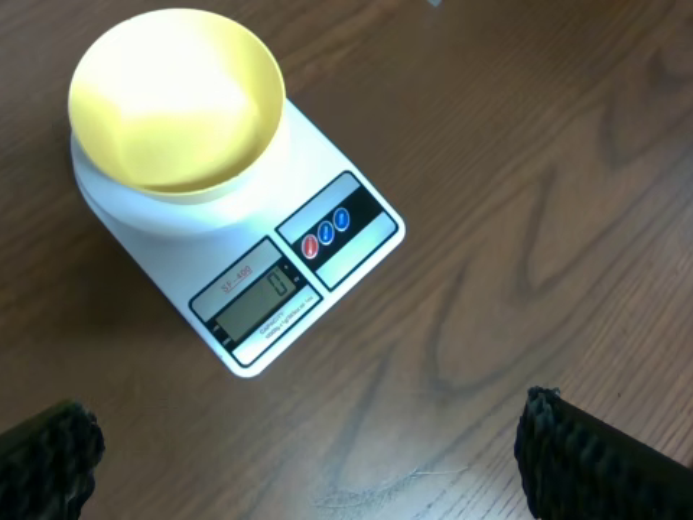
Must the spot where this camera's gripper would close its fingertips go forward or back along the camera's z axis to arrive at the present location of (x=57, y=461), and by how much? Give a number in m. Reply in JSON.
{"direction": "back", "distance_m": 0.017}

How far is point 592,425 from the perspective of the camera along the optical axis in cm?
8.0

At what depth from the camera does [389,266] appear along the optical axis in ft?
1.10

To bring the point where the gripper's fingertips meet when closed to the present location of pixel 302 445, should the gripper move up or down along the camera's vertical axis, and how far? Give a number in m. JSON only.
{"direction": "down", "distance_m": 0.083}

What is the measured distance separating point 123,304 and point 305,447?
150 millimetres

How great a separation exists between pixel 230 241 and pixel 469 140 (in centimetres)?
20.3

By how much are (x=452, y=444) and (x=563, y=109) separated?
0.917ft

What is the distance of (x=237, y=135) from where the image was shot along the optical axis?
0.971ft

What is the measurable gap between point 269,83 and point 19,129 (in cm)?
19.5

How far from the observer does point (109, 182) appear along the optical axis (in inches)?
10.88

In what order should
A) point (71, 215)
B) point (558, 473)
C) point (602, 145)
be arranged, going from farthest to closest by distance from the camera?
point (602, 145) > point (71, 215) > point (558, 473)

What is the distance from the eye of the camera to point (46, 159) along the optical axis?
31.6cm

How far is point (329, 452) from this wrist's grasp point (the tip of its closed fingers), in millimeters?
217

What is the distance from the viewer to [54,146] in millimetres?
320

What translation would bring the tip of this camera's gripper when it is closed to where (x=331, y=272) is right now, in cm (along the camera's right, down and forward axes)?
(-0.2, -2.6, 21.5)

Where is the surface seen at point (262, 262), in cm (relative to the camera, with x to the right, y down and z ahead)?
(-5.5, 0.1, 30.0)

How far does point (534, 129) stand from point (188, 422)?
0.34 meters

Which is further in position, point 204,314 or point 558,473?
point 204,314

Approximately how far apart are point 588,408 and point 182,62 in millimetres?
353

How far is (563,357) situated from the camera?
335 mm

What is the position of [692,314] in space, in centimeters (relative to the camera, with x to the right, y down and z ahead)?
(25.1, 3.9, 35.9)

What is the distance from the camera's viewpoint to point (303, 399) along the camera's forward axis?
0.984 ft

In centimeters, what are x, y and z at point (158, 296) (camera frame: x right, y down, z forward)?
(-12.5, 2.4, 30.3)

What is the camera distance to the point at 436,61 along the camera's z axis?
390 mm

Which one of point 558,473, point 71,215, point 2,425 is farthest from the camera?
point 71,215

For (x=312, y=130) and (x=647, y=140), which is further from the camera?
(x=647, y=140)

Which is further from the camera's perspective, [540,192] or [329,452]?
[540,192]
